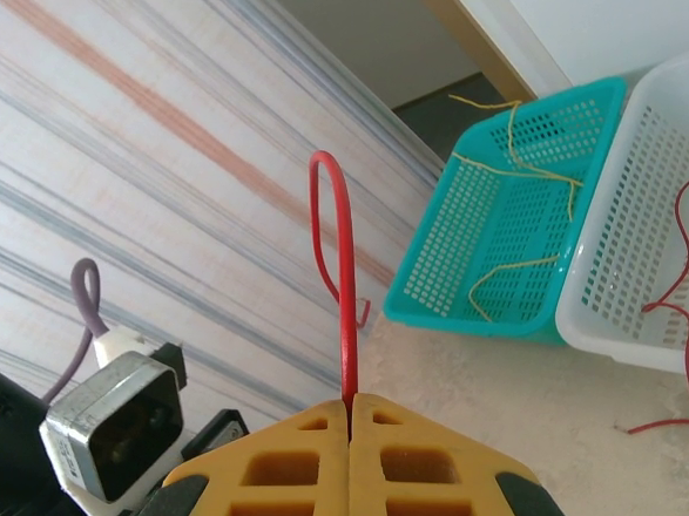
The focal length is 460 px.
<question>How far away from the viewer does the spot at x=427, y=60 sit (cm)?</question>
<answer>288.6 cm</answer>
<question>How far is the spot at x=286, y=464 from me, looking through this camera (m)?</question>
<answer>0.074 m</answer>
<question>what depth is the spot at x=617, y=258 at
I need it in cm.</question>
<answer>45.4 cm</answer>
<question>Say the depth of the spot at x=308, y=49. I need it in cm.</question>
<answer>80.0 cm</answer>
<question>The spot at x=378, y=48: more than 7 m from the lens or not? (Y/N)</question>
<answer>N</answer>
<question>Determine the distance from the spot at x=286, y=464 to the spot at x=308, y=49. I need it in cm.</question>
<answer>82.9 cm</answer>
